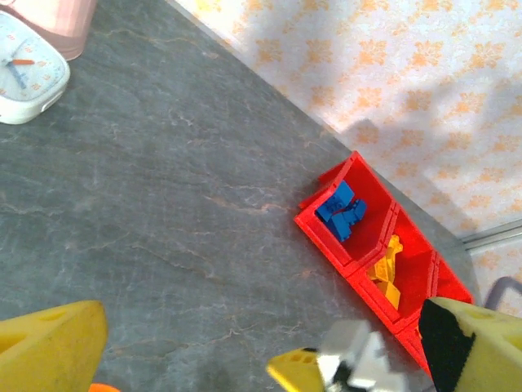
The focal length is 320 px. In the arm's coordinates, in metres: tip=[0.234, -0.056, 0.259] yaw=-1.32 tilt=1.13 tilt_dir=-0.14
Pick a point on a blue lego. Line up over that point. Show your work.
Blue lego: at (338, 202)
Spot straight below the gripper: (77, 363)
Offset right in the picture ≈ 0.296 m
Offset up in the picture ≈ 0.229 m
Picture right, in the arm's axes = (cos(yaw), sin(yaw)) = (cos(-1.32), sin(-1.32)) = (0.248, -0.969)
Picture up, in the arm's axes = (-sin(yaw), cos(yaw)) = (0.969, 0.248)
Move = offset right × picture right + offset up × picture up = 0.296 × (0.248, -0.969) + 0.229 × (0.969, 0.248) = (0.295, -0.230) m
New position = tip + move = (0.234, -0.056) + (0.295, -0.230) = (0.529, -0.286) m
Length of the move = √(0.295² + (-0.230)²) = 0.374 m
Lined up before moving (within 0.02 m)? 0.374 ≥ 0.02, so no
